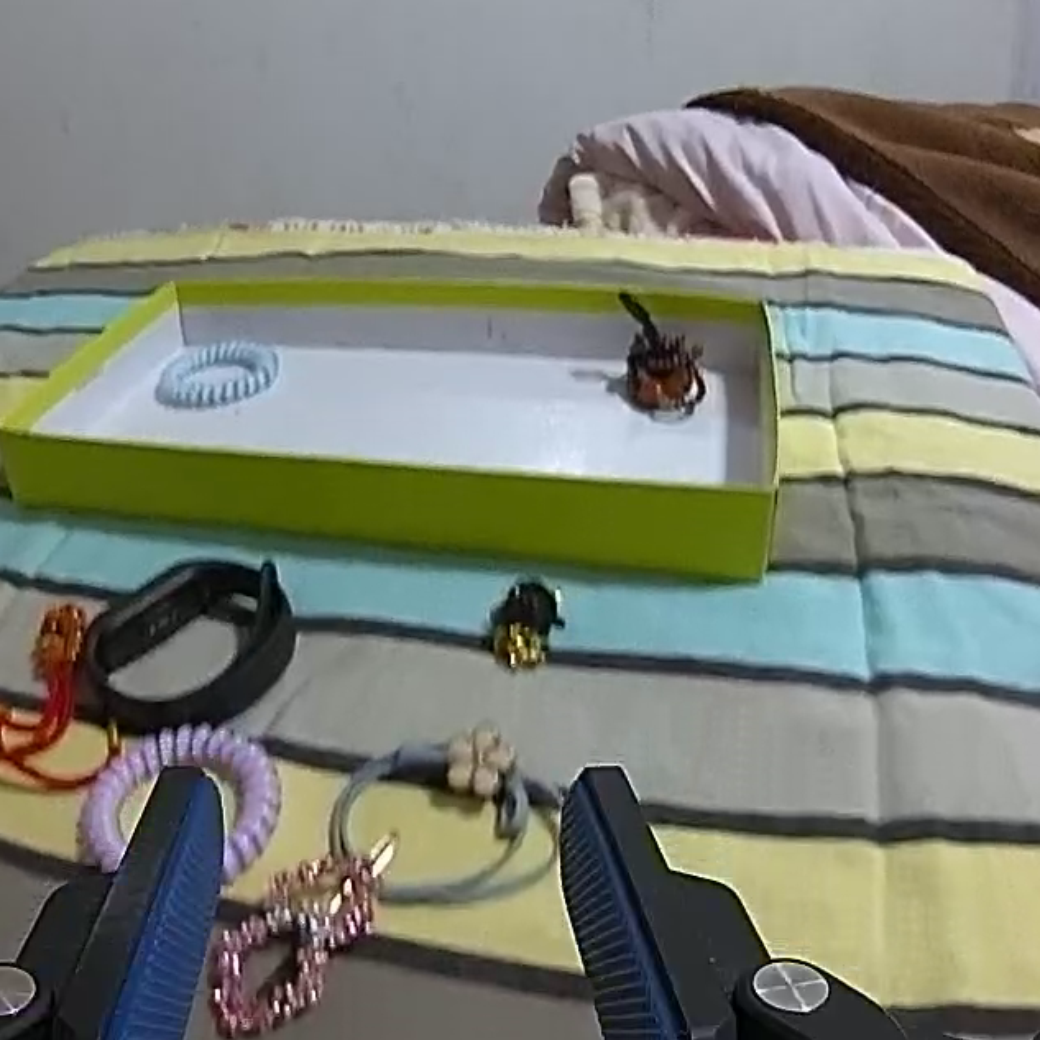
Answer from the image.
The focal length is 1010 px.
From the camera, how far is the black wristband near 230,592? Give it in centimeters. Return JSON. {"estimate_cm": 31.2}
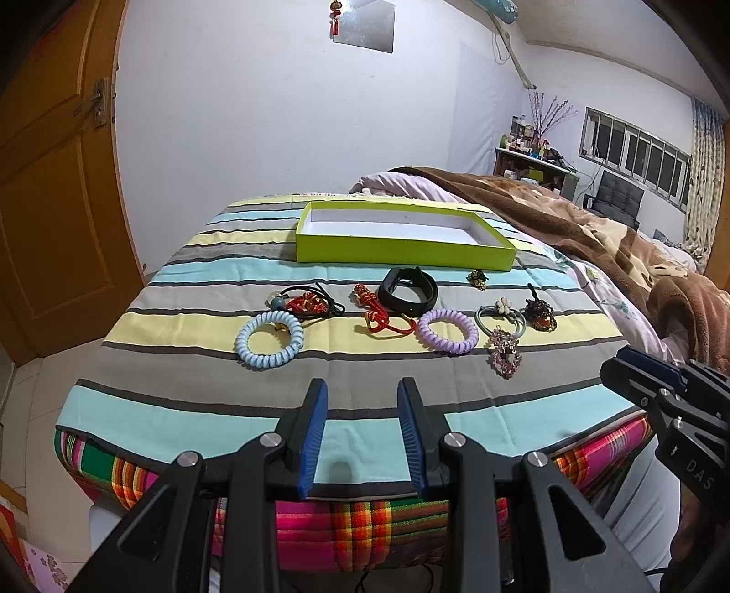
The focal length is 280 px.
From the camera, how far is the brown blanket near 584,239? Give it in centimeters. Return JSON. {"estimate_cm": 63.4}
